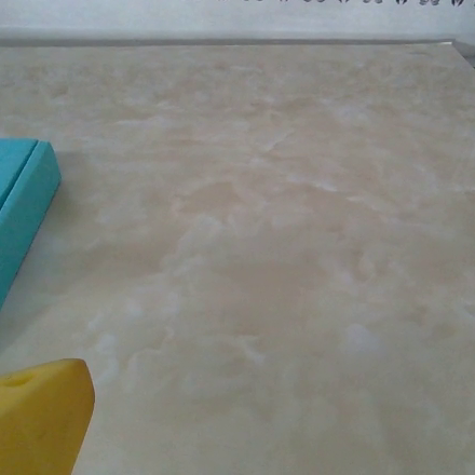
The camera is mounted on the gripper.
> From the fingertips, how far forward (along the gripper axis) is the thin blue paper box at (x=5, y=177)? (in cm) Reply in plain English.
Roughly 13.4 cm.
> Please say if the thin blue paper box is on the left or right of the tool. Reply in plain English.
Should be left.
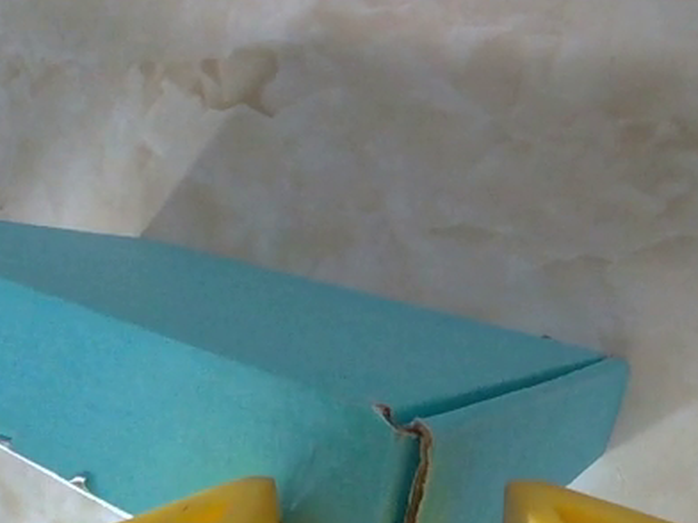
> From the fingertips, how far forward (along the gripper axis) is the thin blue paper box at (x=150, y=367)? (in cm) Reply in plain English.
Roughly 2.1 cm.
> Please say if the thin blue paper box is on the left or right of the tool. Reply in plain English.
Should be left.
